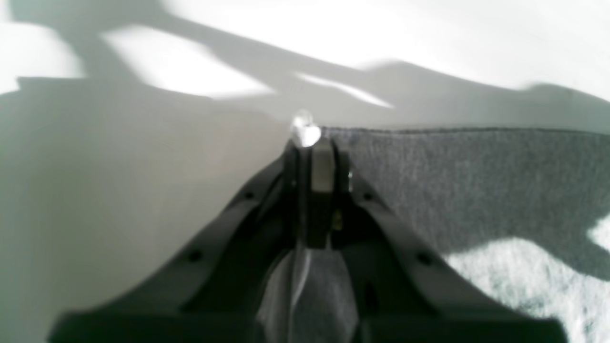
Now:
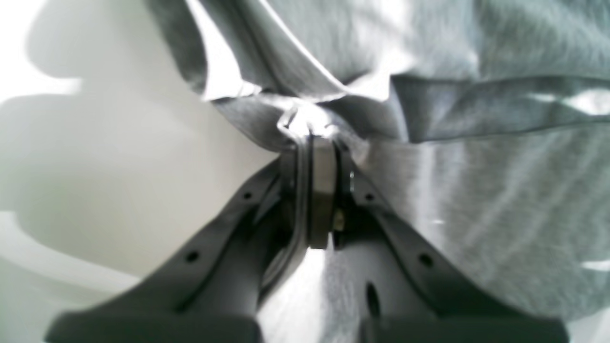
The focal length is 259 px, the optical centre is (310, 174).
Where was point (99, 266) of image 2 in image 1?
out of view
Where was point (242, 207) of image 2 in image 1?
on the gripper
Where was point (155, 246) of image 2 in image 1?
out of view
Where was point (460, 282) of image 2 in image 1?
on the gripper
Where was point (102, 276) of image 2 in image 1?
out of view
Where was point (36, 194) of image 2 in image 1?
out of view
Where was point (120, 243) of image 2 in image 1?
out of view
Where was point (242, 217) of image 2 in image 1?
on the gripper
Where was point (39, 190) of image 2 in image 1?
out of view
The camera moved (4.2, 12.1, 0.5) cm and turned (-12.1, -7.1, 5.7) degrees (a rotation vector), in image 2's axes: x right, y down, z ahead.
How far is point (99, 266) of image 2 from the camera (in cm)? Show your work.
In image 1: out of view, so can't triangulate
Depth ~ 16.8 cm
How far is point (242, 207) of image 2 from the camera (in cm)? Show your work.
In image 1: it moves with the camera, so can't triangulate
Depth ~ 7.9 cm
